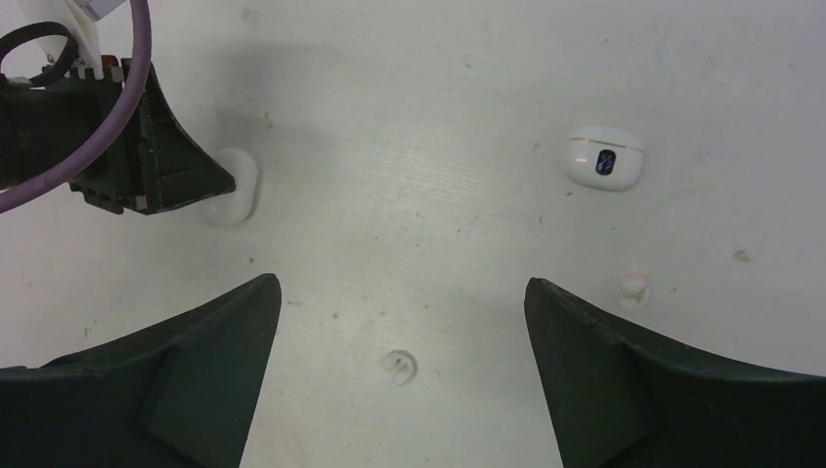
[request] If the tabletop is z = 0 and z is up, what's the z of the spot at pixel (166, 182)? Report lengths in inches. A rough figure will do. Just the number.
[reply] 3
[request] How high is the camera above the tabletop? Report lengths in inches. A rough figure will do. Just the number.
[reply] 14
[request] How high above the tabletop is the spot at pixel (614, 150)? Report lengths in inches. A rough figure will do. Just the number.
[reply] 1
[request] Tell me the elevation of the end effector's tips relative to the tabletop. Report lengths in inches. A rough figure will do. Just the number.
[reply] 8
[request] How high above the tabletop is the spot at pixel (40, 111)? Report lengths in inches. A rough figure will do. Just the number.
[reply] 6
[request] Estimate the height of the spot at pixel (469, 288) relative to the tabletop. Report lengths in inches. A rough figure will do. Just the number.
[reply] 0
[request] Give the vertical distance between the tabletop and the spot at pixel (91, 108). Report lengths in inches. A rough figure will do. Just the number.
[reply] 5
